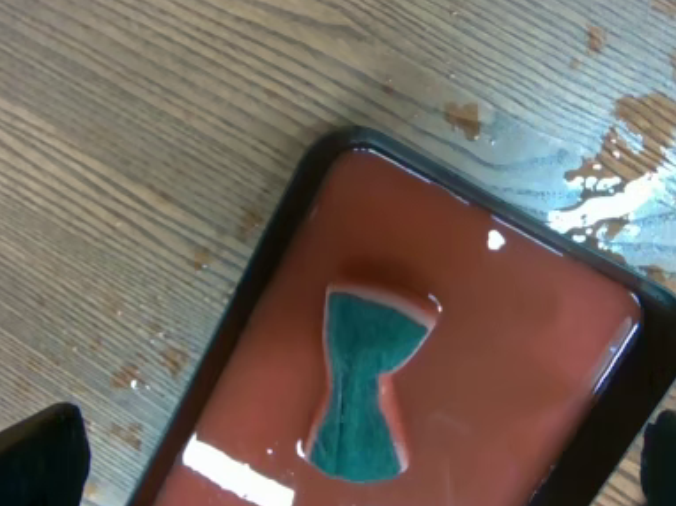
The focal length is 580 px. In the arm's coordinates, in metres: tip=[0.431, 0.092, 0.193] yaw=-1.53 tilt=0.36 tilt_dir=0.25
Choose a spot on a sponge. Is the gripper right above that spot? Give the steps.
Sponge: at (377, 319)
Going straight down, the gripper lands at: (394, 262)
Gap right in the image ~ -0.006 m
Gap up in the image ~ -0.022 m
Image right, in the arm's axes = (cos(yaw), sin(yaw)) = (cos(-1.53), sin(-1.53)) = (0.041, -0.999)
Image up, in the arm's axes = (-sin(yaw), cos(yaw)) = (0.999, 0.041)
Move = gap right * image right + gap up * image up = -0.006 * (0.041, -0.999) + (-0.022) * (0.999, 0.041) = (-0.022, 0.005) m
New position = tip + move = (0.431, 0.092) + (-0.022, 0.005) = (0.409, 0.097) m
Length of the move = sqrt((-0.022)**2 + 0.005**2) = 0.023 m
Lined up (within 0.02 m)? 0.023 >= 0.02, so no
